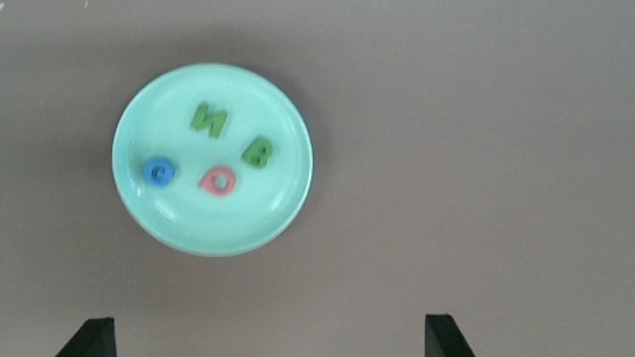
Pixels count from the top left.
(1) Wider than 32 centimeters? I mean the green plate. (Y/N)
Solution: N
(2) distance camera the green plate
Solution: 54.4 centimeters
